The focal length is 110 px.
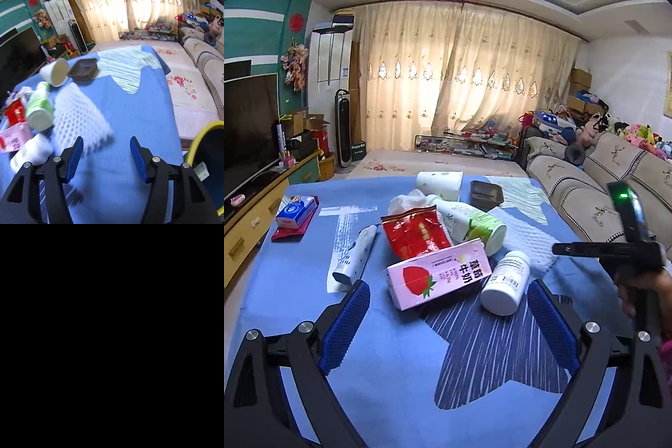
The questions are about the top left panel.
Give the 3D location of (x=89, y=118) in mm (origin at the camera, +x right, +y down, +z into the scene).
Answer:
(-33, 9, 155)

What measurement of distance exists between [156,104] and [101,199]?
17.1 centimetres

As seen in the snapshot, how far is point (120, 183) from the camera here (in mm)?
114

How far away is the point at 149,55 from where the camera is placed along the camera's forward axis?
24.3 cm

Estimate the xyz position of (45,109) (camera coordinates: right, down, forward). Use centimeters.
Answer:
(-11.3, -0.5, 15.4)

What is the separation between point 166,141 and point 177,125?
2.118 feet

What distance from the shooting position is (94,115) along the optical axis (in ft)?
0.511

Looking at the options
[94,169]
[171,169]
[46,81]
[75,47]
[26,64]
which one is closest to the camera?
[171,169]

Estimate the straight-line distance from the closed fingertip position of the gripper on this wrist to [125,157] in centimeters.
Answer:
3.5

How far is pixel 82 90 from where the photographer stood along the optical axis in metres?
0.234

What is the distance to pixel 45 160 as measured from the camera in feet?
0.406

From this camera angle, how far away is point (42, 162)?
118 mm

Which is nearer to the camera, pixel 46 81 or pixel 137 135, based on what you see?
pixel 137 135

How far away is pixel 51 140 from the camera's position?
17.2 centimetres

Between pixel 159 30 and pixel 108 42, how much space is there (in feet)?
3.953

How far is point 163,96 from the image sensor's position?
18.0 centimetres

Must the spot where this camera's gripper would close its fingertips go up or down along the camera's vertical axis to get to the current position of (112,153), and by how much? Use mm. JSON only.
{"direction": "down", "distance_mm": 21}

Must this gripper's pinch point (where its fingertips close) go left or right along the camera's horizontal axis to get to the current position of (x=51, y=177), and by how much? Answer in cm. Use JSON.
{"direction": "left", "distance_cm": 3.4}

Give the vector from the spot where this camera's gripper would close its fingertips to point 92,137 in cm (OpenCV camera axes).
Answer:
(-2.1, -0.2, 1.4)

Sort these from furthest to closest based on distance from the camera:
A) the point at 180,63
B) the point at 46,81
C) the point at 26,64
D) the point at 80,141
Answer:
the point at 26,64 → the point at 180,63 → the point at 46,81 → the point at 80,141

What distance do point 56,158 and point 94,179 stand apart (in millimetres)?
78

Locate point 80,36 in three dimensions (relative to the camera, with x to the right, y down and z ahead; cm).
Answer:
(-65.0, -163.4, 178.8)

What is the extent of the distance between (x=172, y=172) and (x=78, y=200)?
0.420ft

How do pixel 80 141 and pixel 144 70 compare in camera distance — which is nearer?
pixel 80 141

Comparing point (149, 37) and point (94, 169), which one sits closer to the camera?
point (94, 169)

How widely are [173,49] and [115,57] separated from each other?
1697 millimetres

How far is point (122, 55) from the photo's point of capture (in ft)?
0.862
